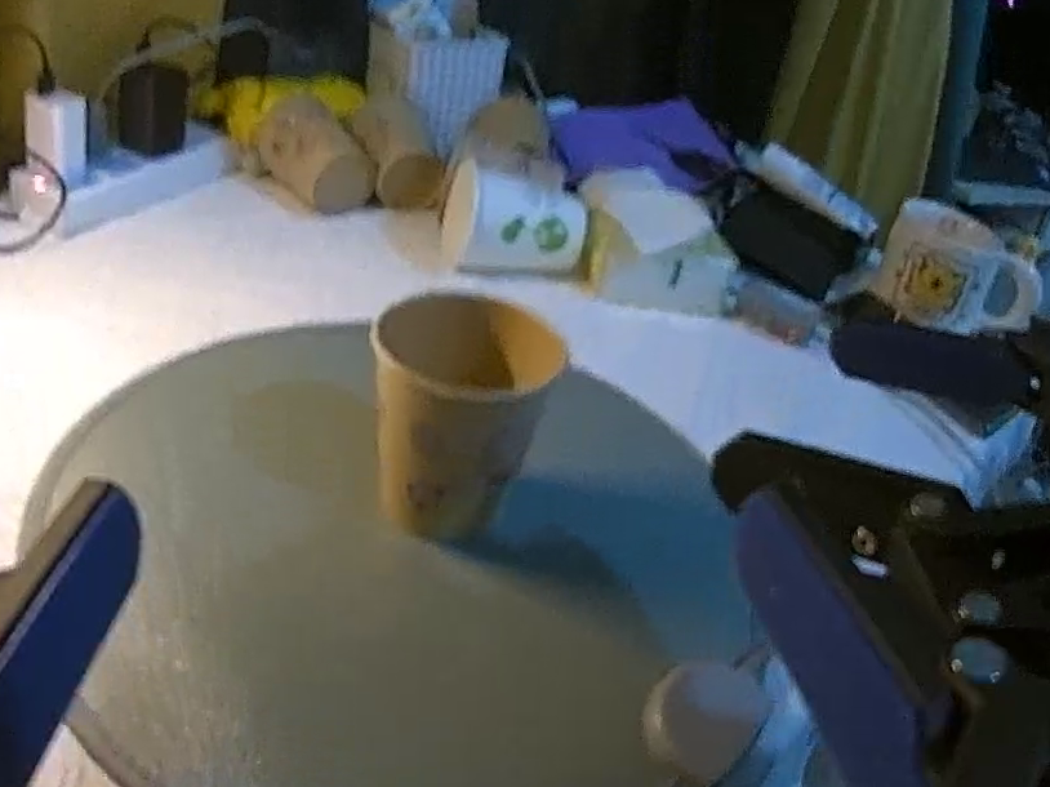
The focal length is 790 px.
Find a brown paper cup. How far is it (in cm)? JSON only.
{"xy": [461, 417], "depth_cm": 26.8}
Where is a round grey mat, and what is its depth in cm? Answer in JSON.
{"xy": [310, 672], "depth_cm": 24.6}
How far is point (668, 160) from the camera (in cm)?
70.0
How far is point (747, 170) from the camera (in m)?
0.678
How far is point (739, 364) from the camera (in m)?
0.470
